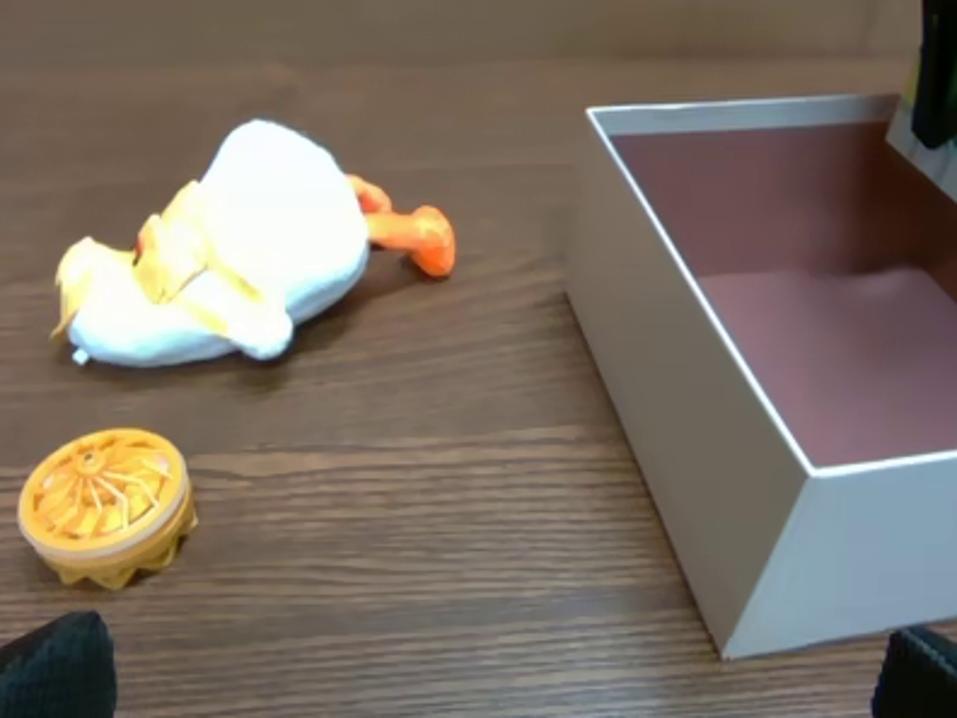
(1) Gripper yanks the round toy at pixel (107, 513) sideways, camera view: which way does it go, left or right?
Solution: Right
(2) To line up the gripper with the duck, which way, right or left, should the duck be moved in the camera's view?
Solution: Right
(3) Which way should the gripper move sideways to back away from the round toy, right or left, from the camera's view?
Solution: Right
(4) Starting from the middle of the photo, should the arm slide left or right to avoid the duck?
Solution: Right
